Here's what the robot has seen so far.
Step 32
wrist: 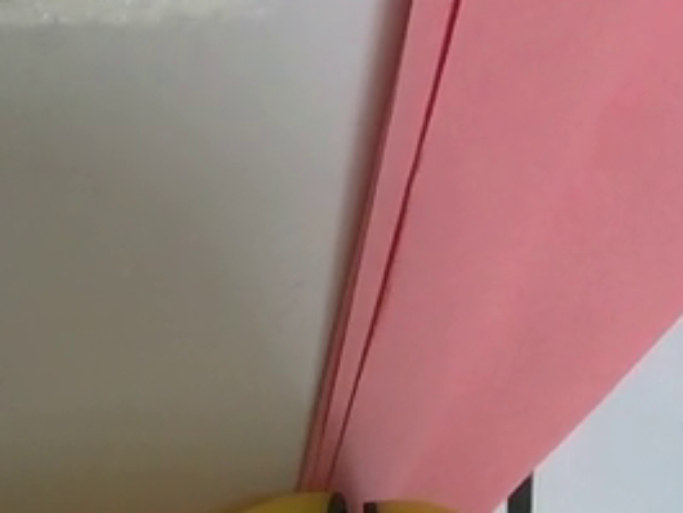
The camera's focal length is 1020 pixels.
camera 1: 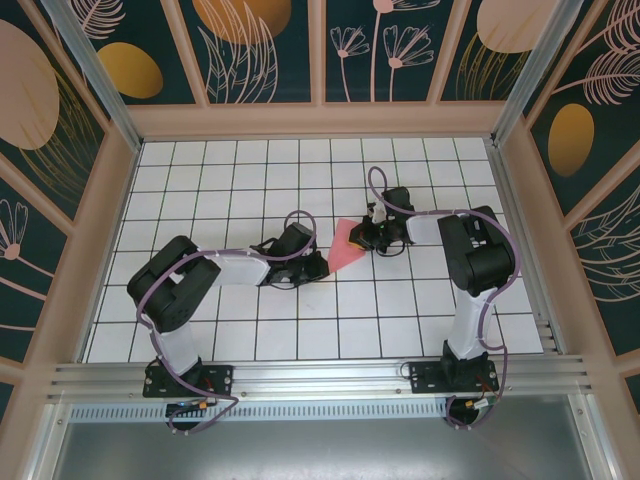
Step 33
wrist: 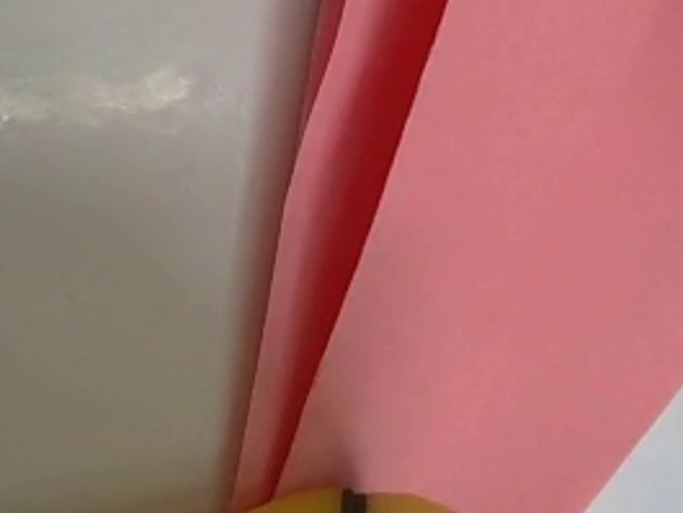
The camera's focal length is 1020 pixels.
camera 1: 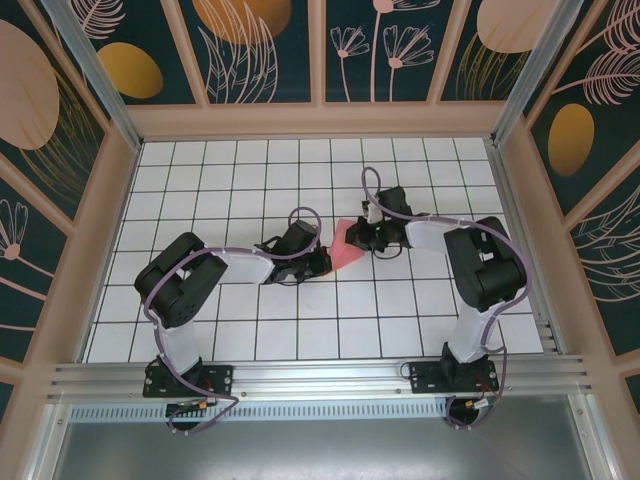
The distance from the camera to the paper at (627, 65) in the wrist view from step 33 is 4.4 inches.
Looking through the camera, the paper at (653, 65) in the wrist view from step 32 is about 4.3 inches away.
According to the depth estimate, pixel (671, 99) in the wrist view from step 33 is 4.7 inches from the camera.
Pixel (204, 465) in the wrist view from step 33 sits 3.5 inches from the camera.
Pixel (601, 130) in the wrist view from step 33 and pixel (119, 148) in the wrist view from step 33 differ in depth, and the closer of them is pixel (119, 148) in the wrist view from step 33.
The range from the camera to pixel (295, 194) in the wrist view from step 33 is 3.5 inches.
